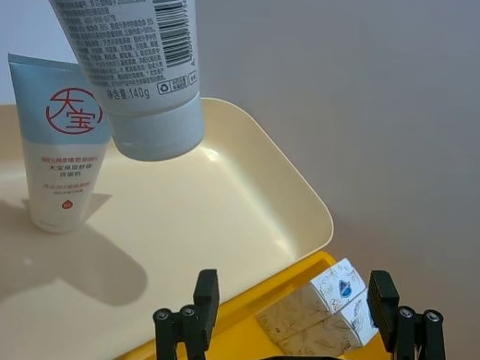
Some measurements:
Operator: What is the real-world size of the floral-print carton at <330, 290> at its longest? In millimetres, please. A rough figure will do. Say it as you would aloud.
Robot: one hundred eleven millimetres
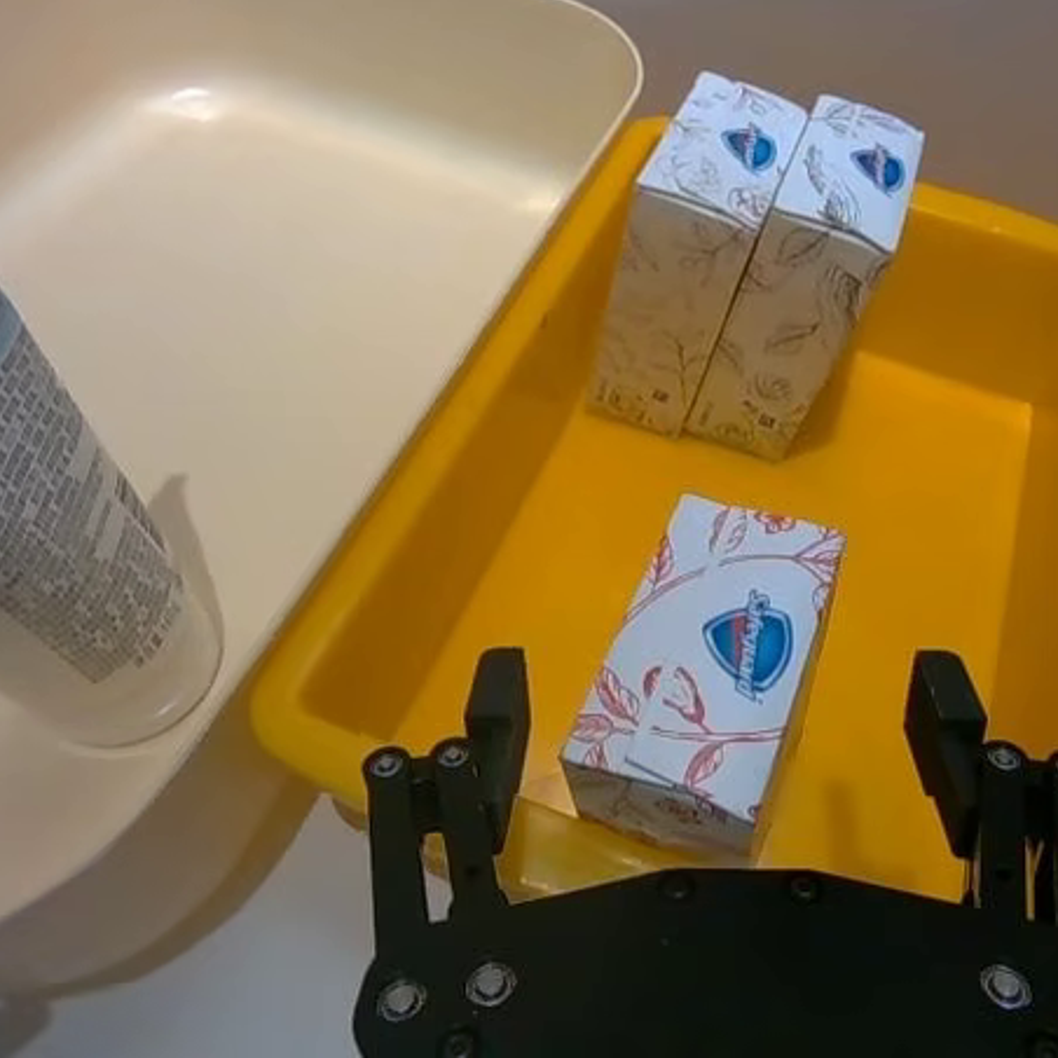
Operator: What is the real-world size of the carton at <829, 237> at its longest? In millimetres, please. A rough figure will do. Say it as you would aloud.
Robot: one hundred twelve millimetres
